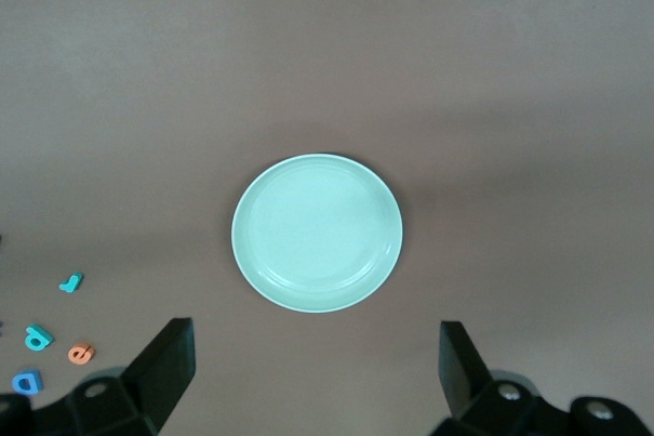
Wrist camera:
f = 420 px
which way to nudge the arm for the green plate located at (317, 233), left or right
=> Left
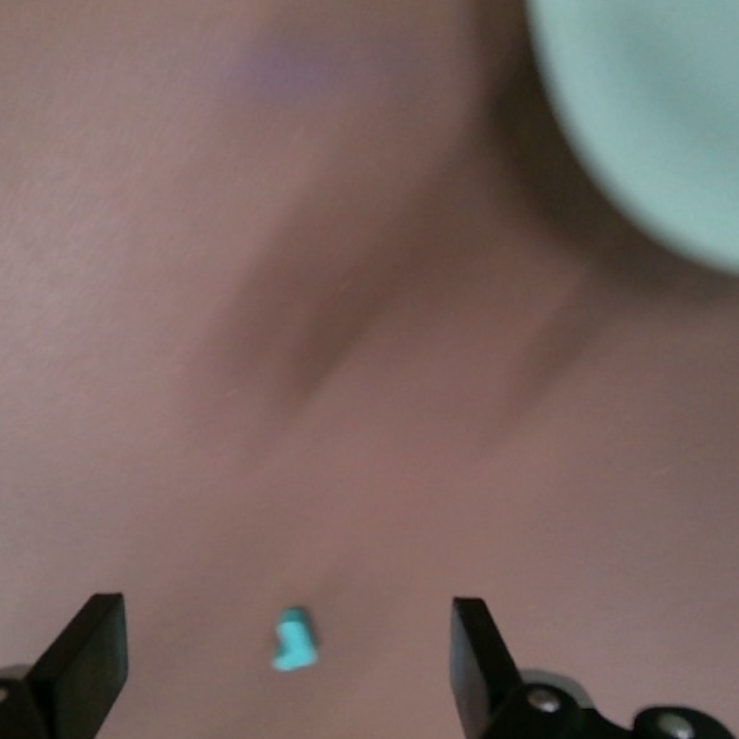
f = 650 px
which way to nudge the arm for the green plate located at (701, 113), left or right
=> Right
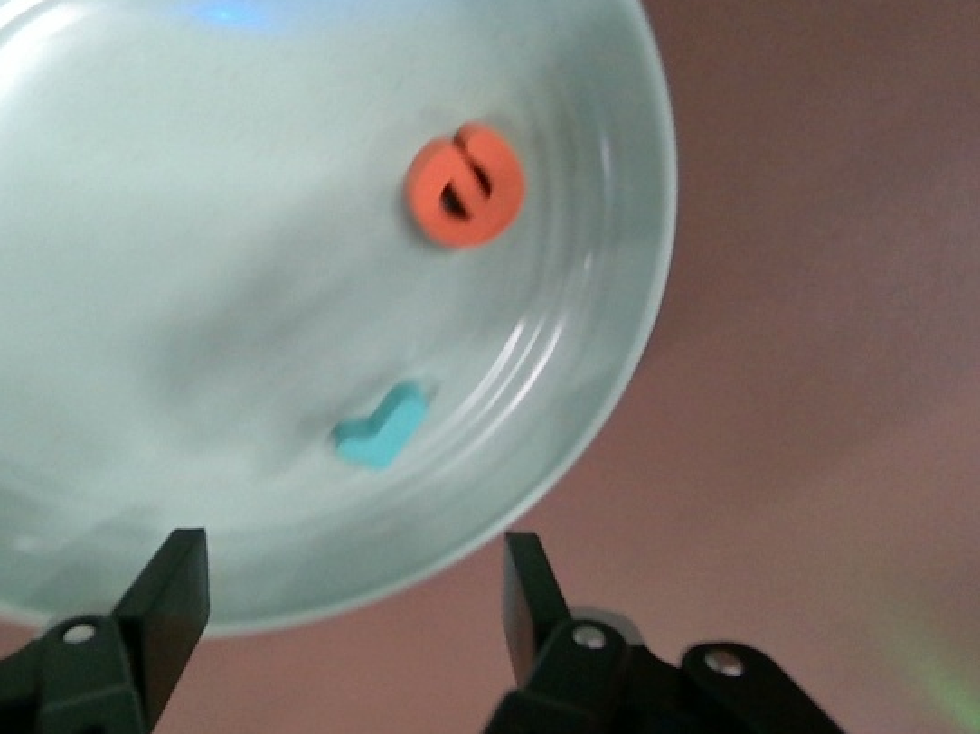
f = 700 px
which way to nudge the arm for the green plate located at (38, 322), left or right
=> Left
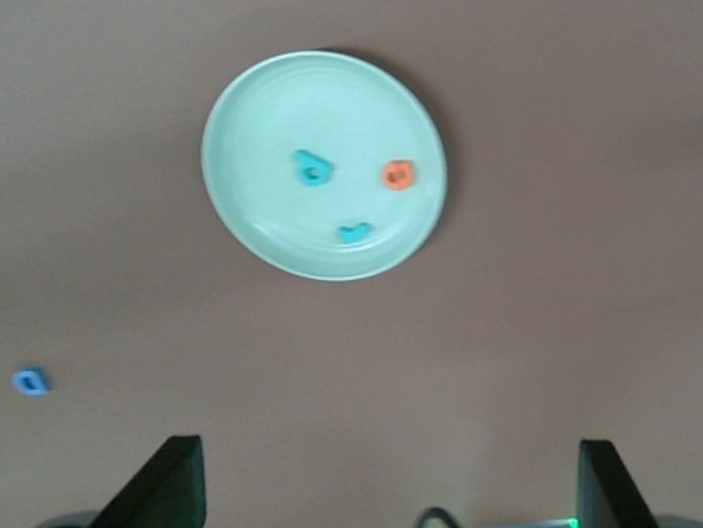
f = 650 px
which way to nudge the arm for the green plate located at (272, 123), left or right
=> Left
